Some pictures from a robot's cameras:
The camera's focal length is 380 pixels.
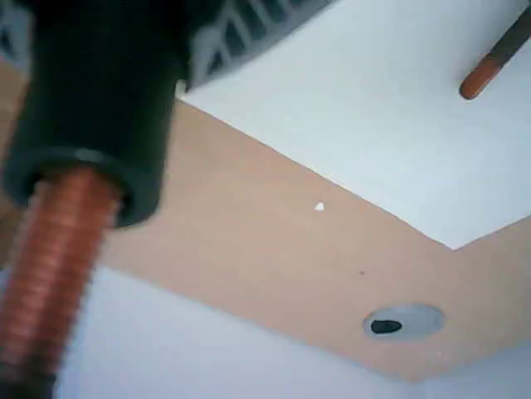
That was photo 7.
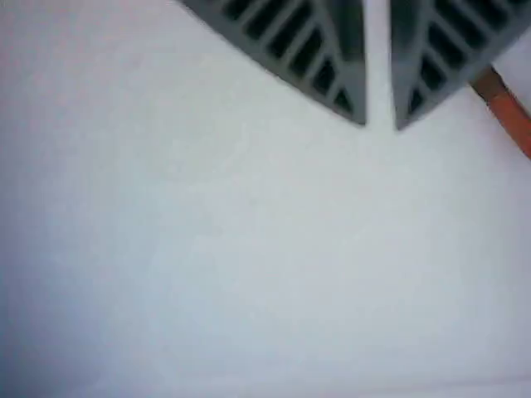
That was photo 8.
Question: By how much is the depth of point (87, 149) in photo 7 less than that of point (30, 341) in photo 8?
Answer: 20 centimeters

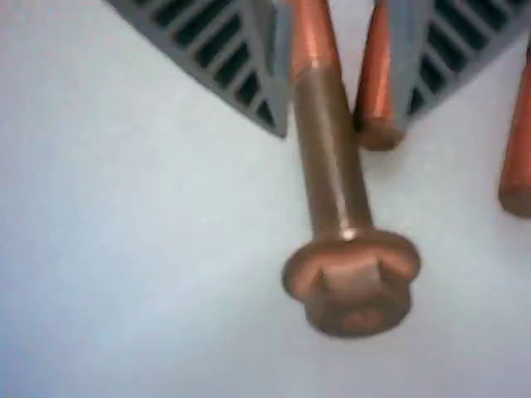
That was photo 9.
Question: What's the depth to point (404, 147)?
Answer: 13 centimeters

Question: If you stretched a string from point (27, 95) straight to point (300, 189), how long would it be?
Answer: 10 centimeters

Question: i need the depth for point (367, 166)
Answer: 13 centimeters

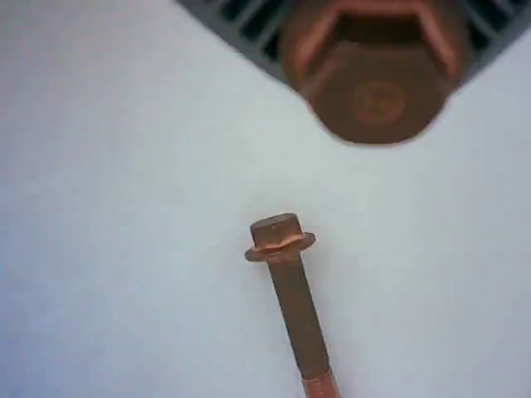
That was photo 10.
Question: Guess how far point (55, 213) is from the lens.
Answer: 25 centimeters

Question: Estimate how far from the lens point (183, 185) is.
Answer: 25 centimeters

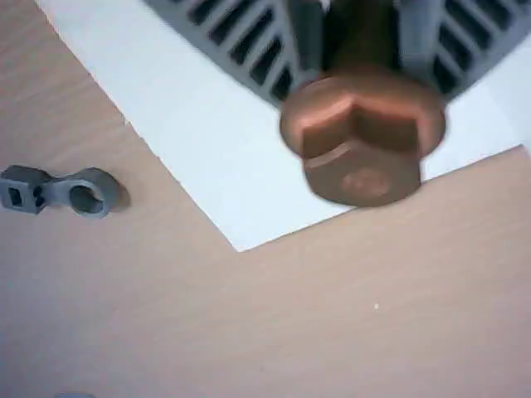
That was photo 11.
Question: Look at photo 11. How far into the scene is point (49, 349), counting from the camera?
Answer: 27 centimeters

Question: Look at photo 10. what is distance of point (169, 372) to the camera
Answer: 25 centimeters

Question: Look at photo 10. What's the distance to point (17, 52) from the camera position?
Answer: 26 centimeters

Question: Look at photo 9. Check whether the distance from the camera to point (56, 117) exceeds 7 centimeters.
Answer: yes

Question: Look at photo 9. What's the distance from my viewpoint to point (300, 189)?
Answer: 14 centimeters

